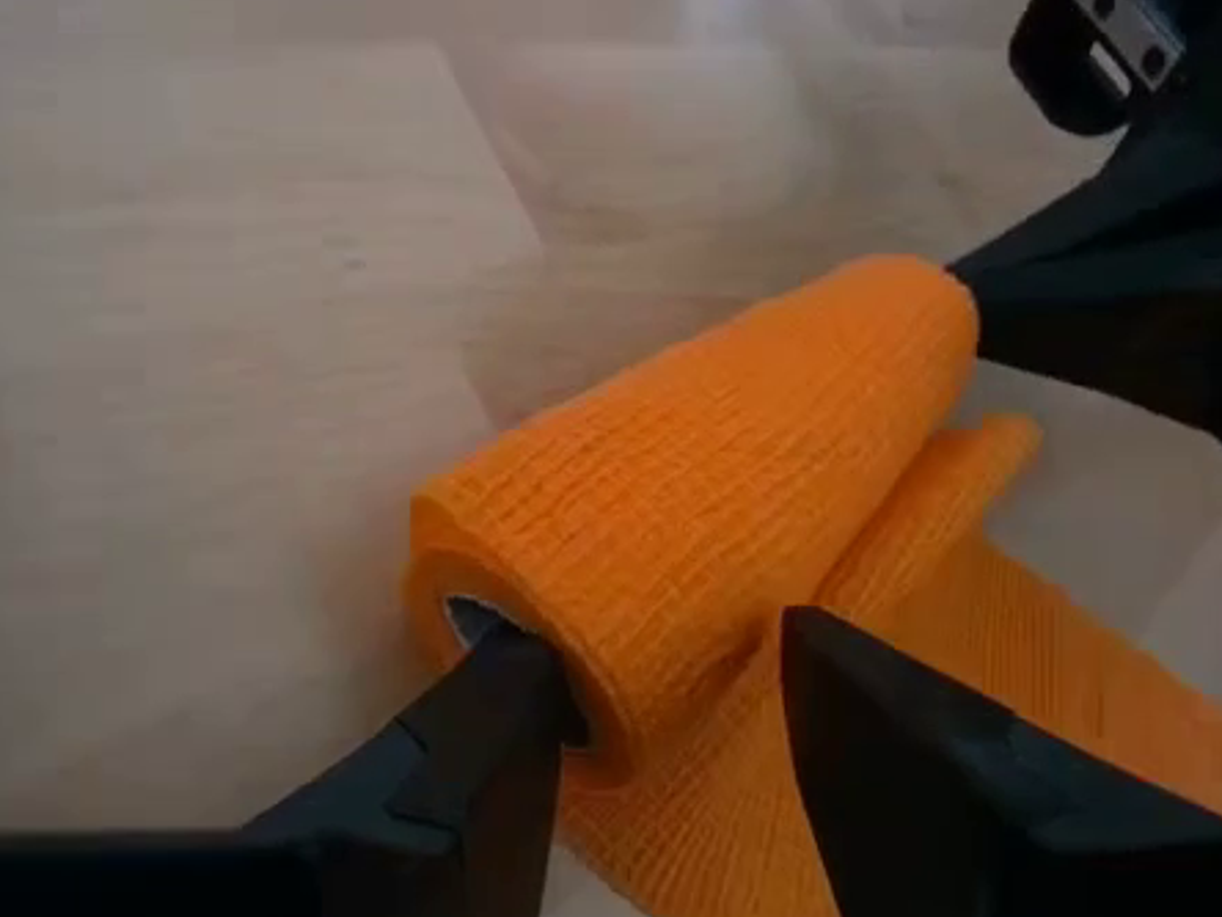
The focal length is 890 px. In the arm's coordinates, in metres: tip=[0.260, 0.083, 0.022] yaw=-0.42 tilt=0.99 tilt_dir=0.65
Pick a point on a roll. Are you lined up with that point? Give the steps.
Roll: pixel (683, 527)
Spot straight below the gripper: (674, 647)
Error right in the picture ≈ -0.005 m
Error up in the picture ≈ 0.011 m
Picture right, in the arm's axes = (cos(yaw), sin(yaw)) = (cos(-0.42), sin(-0.42)) = (0.913, -0.408)
Picture up, in the arm's axes = (-sin(yaw), cos(yaw)) = (0.408, 0.913)
Move = error right × picture right + error up × picture up = -0.005 × (0.913, -0.408) + 0.011 × (0.408, 0.913) = (0.000, 0.012) m
Target = tip + move = (0.260, 0.083) + (0.000, 0.012) = (0.260, 0.095) m
Distance to move = √(0.000² + 0.012²) = 0.012 m
Lined up (within 0.02 m)? 0.012 < 0.02, so yes
